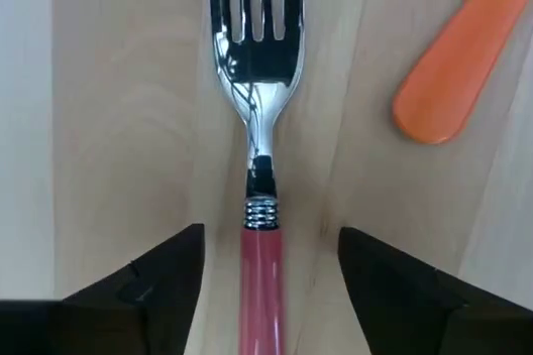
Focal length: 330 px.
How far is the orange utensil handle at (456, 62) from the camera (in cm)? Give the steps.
Real span ≈ 1.8 cm
Endpoints: (427, 48), (487, 78)
Span in pixels = sqrt((487 - 427)^2 + (78 - 48)^2) = 67 px
Depth = focal length * real span / span in pixels = 330 * 1.8 / 67 = 8.9 cm
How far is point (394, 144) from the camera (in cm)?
9.5
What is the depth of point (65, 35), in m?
0.094
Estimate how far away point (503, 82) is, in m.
0.089
